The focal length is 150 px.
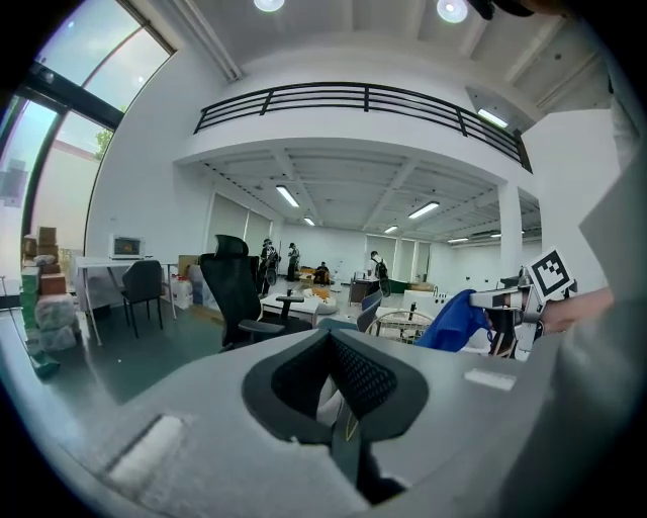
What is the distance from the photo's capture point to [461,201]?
2.540 m

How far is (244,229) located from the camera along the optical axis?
433.6cm

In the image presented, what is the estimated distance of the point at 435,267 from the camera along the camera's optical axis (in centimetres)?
518.5

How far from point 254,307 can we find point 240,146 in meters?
1.957

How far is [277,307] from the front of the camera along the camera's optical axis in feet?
4.908

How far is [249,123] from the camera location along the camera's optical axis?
1507 mm

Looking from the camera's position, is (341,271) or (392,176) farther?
(341,271)

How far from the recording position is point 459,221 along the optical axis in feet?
11.808

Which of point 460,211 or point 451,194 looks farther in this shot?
point 460,211

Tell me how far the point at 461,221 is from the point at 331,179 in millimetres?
3988

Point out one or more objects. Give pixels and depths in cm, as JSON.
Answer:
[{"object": "cloth", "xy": [456, 322], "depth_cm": 21.0}]

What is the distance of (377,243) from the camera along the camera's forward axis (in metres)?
5.400

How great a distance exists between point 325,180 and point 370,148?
1.447 meters

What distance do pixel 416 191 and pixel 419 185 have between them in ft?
0.519

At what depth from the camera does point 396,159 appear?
1877 millimetres

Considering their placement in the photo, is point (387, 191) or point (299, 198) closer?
point (387, 191)

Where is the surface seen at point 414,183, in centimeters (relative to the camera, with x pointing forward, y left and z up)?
(245.4, -165.9, 137.8)

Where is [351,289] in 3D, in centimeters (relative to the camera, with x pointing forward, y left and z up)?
(407.3, -69.7, -87.3)
